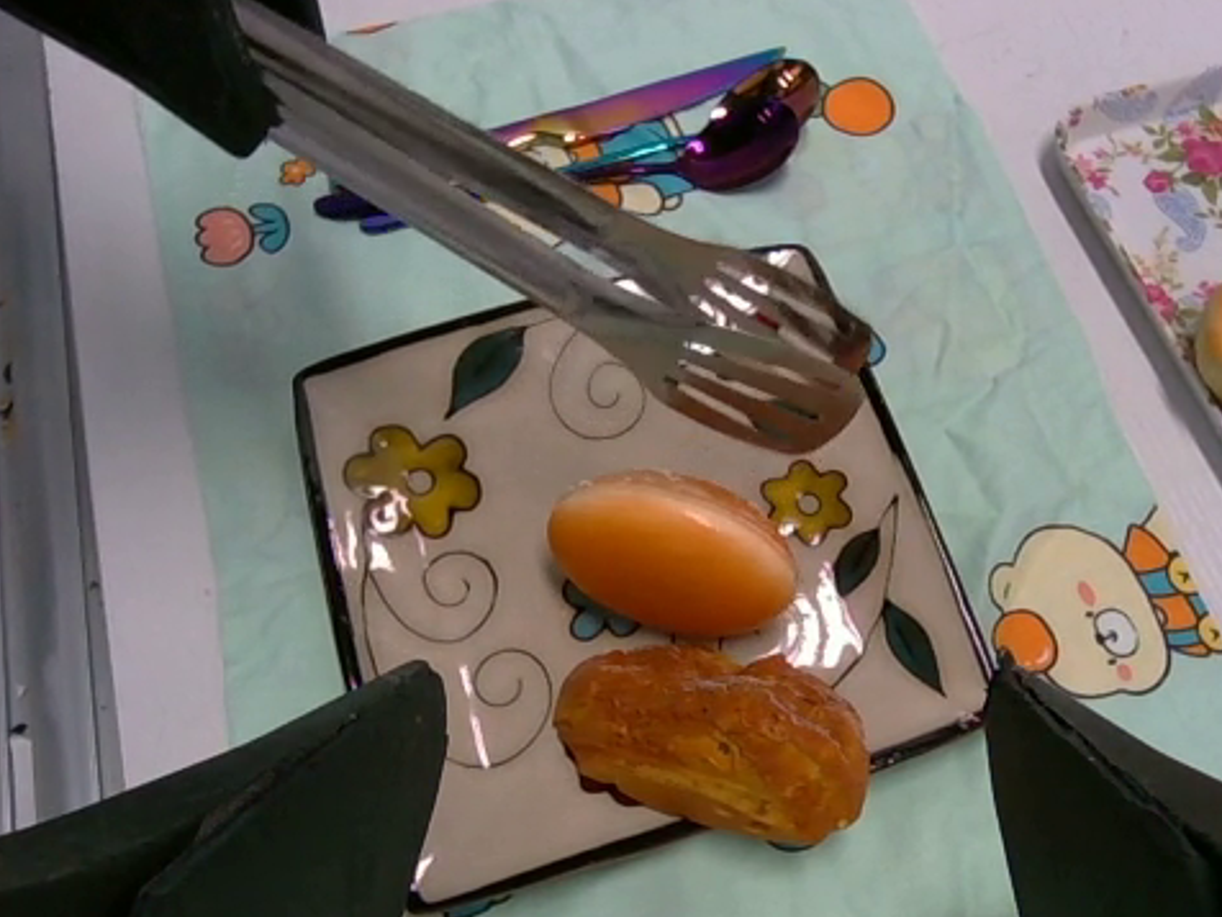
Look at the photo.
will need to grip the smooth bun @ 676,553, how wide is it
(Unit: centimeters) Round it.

5 cm.

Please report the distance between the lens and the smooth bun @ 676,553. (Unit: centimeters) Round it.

33 cm.

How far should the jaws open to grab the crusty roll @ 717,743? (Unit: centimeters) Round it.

5 cm.

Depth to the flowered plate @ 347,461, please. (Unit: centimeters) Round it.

37 cm.

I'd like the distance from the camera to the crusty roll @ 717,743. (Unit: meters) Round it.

0.31 m.

